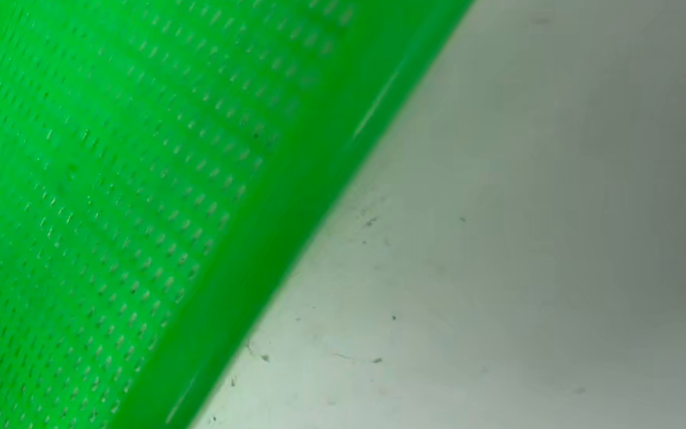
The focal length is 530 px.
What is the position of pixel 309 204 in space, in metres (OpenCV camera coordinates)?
(-0.008, -0.002, 0.111)

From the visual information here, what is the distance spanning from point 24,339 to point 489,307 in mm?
205

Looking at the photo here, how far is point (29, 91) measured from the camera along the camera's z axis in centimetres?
23.4

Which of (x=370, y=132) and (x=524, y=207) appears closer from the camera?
(x=370, y=132)

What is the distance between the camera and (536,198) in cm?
19.9

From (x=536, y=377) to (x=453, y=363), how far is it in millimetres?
25

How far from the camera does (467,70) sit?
206 millimetres

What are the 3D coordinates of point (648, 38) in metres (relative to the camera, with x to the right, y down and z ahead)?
(0.089, -0.051, 0.195)

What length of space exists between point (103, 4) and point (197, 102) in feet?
0.230

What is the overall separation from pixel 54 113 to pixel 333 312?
0.516 ft

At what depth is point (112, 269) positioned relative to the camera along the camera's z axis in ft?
0.714

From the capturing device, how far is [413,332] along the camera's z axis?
0.672 feet

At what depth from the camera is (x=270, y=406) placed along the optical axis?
21.5cm

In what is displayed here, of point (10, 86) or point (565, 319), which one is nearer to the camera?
point (565, 319)

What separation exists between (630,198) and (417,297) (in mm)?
69

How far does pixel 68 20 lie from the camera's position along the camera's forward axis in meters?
0.229

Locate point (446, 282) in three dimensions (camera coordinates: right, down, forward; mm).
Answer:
(33, 23, 203)

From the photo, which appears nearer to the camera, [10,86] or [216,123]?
[216,123]

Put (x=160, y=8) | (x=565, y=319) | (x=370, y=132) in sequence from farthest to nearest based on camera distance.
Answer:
1. (x=160, y=8)
2. (x=565, y=319)
3. (x=370, y=132)

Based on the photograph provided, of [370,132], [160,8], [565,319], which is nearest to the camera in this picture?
[370,132]

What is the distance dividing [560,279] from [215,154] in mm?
126

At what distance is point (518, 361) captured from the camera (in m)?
0.197

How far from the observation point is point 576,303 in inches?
7.66
